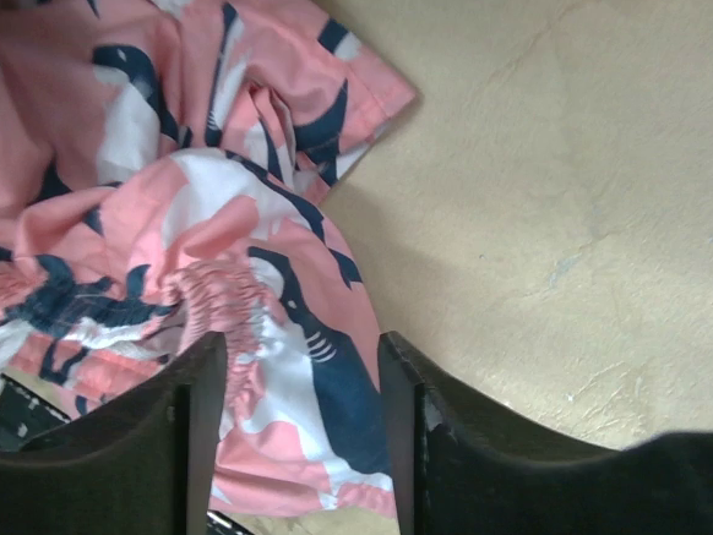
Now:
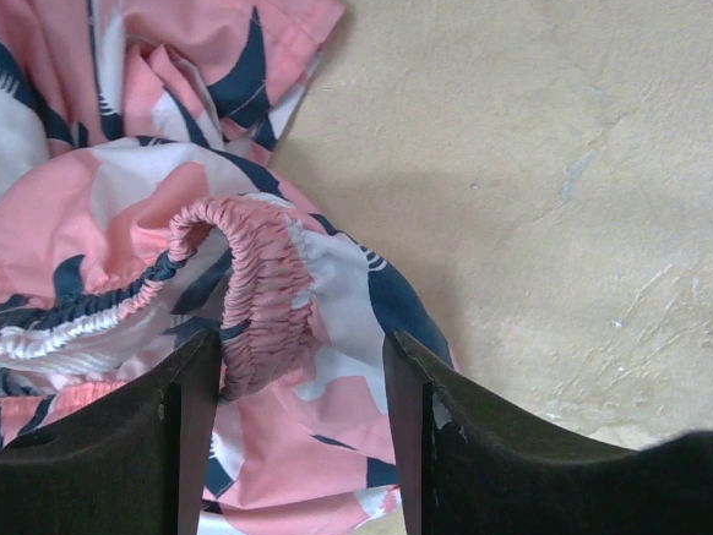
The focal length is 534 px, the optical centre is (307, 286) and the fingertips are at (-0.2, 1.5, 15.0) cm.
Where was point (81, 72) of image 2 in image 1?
[200, 90]
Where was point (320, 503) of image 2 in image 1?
[285, 486]
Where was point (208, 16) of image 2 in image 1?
[309, 78]
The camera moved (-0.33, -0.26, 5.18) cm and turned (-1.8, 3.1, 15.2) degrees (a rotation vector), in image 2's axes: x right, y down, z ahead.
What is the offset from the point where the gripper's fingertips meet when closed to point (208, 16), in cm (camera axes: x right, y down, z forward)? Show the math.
Match in image 1: (309, 78)
Lens distortion: small
Corrected for the turn = (309, 78) rotated by (1.8, -3.1, -15.2) degrees = (222, 68)
Disparity in y = 68 - 16 = 52 px
Pixels from centre = 68 - 286 = -218 px
Depth = (focal length · move down - pixels from centre · move ahead) / disparity = (534 · (-0.26) - (-218) · 5.18) / 52 = (-138.84 - (-1129.24)) / 52 = 990.4 / 52 = 19.0 cm
Right of the camera ≈ -3.6 cm
Down from the camera ≈ -9.7 cm
Offset = (right, down, depth) - fingertips = (-3.6, -9.7, 19.0) - (-0.2, 1.5, 15.0) = (-3.4, -11.2, 4.0) cm
Between the fingers? no
